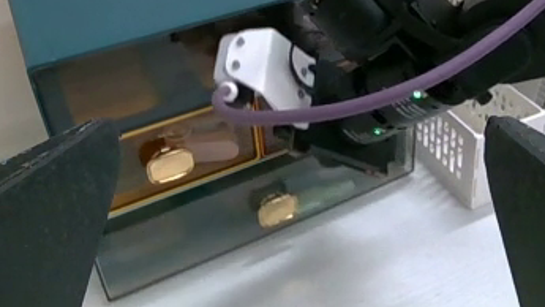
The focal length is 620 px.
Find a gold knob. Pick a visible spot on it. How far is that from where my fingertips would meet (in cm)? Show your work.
Where the fingertips would meet: at (296, 130), depth ≈ 14.9 cm
Gold knob: at (278, 208), depth ≈ 58.2 cm
Forward = object depth - fingertip depth = 58.2 - 14.9 = 43.3 cm
Right of the fingertips ≈ -3.4 cm
Down from the fingertips ≈ 12.0 cm
Straight-line distance = sqrt(forward^2 + right^2 + down^2) = sqrt(43.3^2 + (-3.4)^2 + 12.0^2) = 45.1 cm
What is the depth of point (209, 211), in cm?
55.9
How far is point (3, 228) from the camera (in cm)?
9.8
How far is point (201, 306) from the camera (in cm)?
52.6
